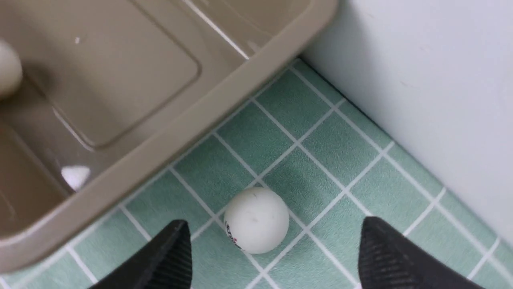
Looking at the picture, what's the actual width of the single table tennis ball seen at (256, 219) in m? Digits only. 0.037
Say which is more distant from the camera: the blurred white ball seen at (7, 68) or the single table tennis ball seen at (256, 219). blurred white ball
